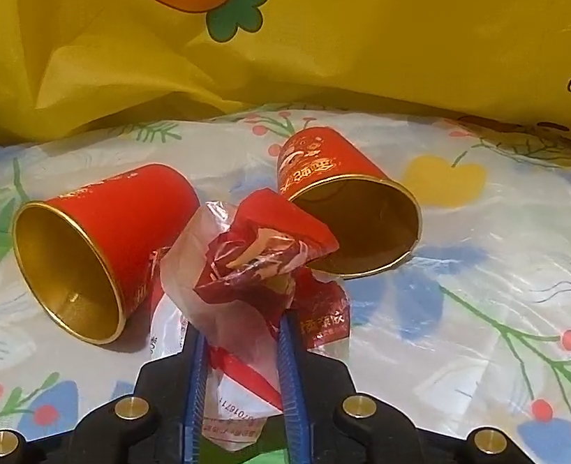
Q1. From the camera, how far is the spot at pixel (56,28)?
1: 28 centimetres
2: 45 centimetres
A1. 1

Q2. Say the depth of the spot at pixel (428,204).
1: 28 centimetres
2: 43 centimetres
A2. 1

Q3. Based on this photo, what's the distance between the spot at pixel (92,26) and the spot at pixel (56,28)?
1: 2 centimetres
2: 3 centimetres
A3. 2

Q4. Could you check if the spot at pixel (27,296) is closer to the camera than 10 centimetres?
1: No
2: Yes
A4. 1

